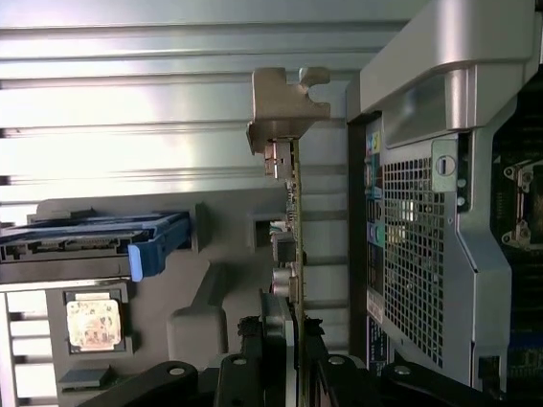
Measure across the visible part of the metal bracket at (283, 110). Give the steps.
True span ≈ 2.6 cm
Opposite edges: (252, 111), (329, 109)
Span in pixels = sqrt((329 - 252)^2 + (111 - 109)^2) = 77 px
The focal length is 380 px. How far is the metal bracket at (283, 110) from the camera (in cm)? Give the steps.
Depth = focal length * true span / span in pixels = 380 * 2.6 / 77 = 12.8 cm
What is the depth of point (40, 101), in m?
0.32
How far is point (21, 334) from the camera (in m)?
0.33
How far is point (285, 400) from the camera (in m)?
0.13
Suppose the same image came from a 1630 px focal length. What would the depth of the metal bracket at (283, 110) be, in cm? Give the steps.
Depth = focal length * true span / span in pixels = 1630 * 2.6 / 77 = 55.0 cm
